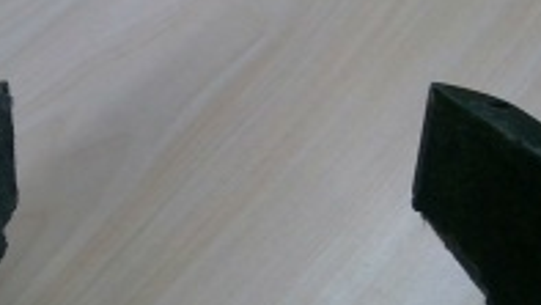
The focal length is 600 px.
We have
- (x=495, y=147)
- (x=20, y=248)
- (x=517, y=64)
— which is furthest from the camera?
(x=517, y=64)

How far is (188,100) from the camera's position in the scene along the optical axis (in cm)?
23.0

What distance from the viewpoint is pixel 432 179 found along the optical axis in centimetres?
10.3

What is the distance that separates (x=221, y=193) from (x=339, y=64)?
7.5 centimetres

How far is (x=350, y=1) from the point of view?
0.859 ft

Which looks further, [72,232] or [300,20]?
[300,20]

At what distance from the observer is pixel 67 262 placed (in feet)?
0.674

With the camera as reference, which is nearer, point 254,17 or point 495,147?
point 495,147

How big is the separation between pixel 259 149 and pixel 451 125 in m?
0.142

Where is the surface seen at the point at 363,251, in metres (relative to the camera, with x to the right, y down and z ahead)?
(0.033, 0.036, 0.238)

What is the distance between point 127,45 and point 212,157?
5.6cm

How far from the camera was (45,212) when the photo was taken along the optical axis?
0.676ft

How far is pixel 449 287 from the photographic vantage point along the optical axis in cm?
24.5

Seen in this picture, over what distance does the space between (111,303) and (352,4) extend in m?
0.157

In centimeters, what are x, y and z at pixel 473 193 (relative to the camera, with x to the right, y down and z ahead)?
(2.9, 0.6, 9.3)

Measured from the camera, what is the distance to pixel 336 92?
25.0 cm

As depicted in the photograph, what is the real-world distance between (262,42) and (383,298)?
0.107 m

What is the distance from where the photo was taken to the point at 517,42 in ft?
0.922

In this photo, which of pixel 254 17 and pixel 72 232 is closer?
pixel 72 232

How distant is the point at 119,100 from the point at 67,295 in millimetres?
73

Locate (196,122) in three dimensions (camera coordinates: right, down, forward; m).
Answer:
(-0.029, -0.012, 0.229)

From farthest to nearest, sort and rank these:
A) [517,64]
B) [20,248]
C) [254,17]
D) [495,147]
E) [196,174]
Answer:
[517,64], [254,17], [196,174], [20,248], [495,147]

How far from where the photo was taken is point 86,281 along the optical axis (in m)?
0.206
